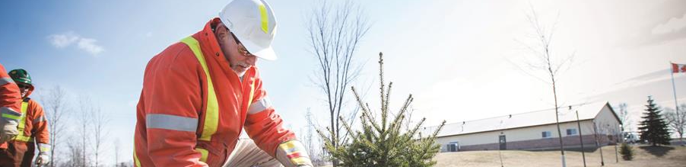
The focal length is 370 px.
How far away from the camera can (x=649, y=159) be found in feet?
89.4

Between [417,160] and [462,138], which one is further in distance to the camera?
[462,138]

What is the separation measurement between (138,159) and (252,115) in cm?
78

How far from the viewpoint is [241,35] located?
6.90ft

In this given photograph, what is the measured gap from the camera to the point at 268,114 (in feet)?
8.74

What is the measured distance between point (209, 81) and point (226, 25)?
34 cm

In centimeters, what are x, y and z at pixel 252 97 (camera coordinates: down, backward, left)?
(10, -260, 63)

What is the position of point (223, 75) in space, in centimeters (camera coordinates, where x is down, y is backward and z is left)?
(-4, -220, 70)

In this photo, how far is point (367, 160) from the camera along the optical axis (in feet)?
15.8

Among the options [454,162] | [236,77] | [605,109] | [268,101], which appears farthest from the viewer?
[605,109]

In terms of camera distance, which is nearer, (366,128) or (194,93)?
(194,93)

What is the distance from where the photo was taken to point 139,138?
205cm

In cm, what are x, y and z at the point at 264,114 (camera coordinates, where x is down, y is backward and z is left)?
(22, -264, 56)

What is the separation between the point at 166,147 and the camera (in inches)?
71.6

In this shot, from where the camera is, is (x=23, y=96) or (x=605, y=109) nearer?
(x=23, y=96)

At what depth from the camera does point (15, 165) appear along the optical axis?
4.77m

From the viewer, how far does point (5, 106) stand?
4.18 meters

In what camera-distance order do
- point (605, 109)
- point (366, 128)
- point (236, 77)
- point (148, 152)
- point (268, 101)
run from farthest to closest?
point (605, 109)
point (366, 128)
point (268, 101)
point (236, 77)
point (148, 152)

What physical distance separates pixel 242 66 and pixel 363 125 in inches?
117

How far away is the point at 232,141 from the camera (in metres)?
2.31

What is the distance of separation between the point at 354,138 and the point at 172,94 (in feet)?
11.0

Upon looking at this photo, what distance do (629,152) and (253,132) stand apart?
33.3 metres

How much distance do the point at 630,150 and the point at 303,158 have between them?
33440mm
